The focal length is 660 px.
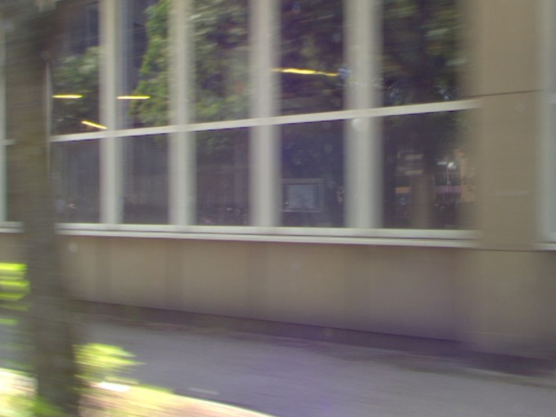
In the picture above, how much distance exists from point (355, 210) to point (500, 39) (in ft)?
8.83

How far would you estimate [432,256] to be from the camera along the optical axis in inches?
239

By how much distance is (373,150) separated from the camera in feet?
21.5

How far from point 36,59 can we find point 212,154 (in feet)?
18.5

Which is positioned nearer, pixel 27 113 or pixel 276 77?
pixel 27 113

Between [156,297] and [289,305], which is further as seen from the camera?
[156,297]

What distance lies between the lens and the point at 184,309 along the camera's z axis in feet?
24.9

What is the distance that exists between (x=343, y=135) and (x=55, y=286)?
459 cm

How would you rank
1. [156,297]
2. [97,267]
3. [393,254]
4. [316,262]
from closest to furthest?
[393,254], [316,262], [156,297], [97,267]

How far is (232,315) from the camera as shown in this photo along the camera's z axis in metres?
7.24

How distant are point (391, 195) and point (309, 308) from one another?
5.27 feet

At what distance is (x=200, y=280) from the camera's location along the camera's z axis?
7.48 m

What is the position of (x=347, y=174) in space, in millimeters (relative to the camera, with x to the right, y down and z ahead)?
(797, -371, 7552)

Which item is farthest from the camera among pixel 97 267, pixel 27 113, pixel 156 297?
pixel 97 267

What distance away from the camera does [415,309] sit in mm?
6162

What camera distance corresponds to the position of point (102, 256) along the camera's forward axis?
8318 mm

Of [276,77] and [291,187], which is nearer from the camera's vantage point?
[276,77]

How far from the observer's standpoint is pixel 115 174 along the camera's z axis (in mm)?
8393

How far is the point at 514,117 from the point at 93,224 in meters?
5.54

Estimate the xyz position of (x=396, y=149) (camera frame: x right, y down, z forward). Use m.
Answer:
(1.37, -0.66, 7.58)

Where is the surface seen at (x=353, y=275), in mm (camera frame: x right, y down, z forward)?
(743, 639, 6476)

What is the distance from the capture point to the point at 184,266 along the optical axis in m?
7.61

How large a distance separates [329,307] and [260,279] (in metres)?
0.87
